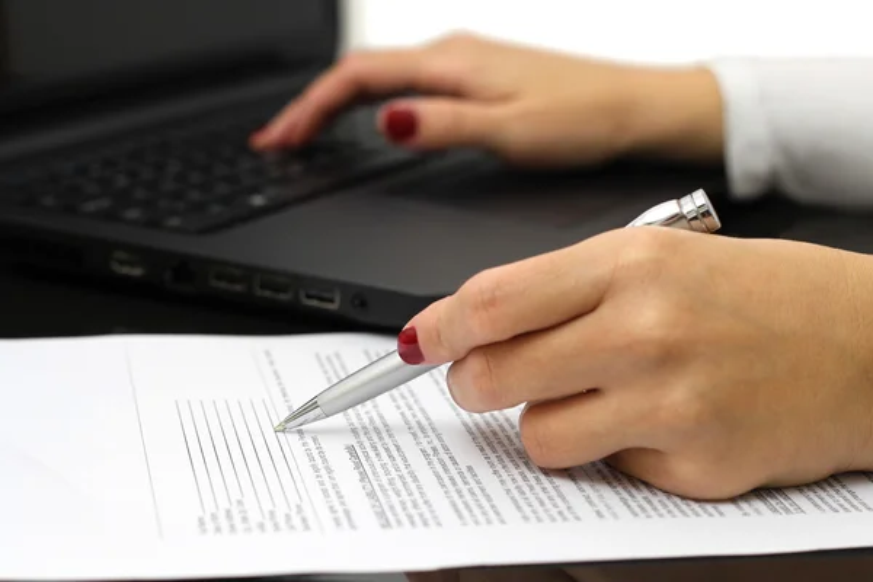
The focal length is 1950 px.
How long is the silver pen seen at [402, 373], in mm? Digits only. 130
